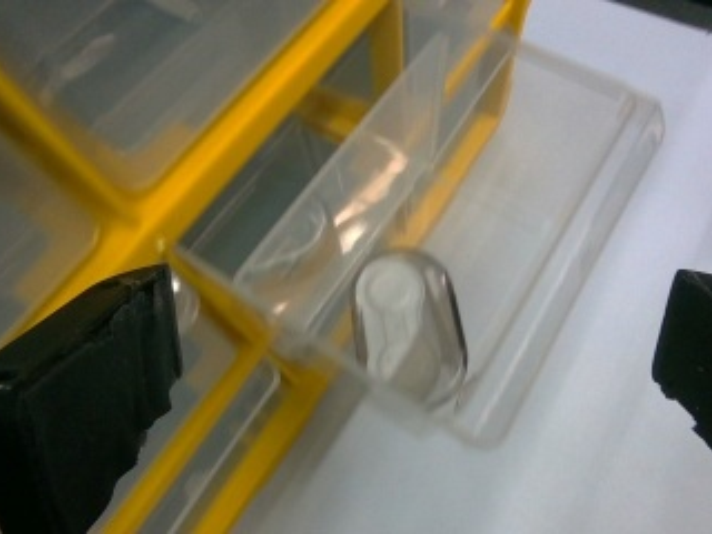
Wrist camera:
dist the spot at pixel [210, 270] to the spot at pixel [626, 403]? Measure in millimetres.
I'd say 273 mm.
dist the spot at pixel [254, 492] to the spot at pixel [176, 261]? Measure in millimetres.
I'd say 198 mm.
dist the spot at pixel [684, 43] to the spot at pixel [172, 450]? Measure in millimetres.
I'd say 493 mm.
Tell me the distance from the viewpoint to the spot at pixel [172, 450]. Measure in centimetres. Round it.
Depth: 19 cm.
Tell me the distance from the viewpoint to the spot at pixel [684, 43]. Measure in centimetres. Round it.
The camera is 41 cm from the spot at pixel [684, 43].
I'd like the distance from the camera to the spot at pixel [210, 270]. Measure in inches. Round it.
About 5 in.
